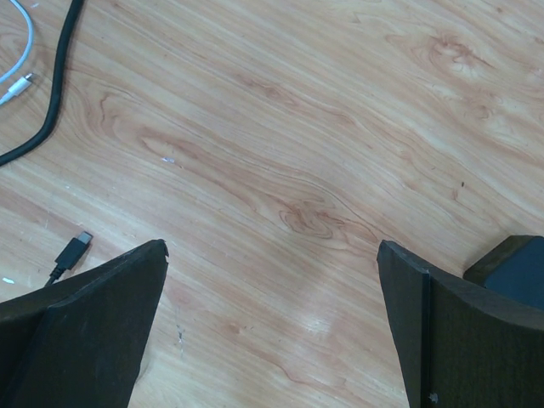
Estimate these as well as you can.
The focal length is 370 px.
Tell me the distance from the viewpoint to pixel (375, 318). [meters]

0.292 m

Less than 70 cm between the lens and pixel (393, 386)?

Yes

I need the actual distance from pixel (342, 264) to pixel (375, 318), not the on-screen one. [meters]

0.050 m

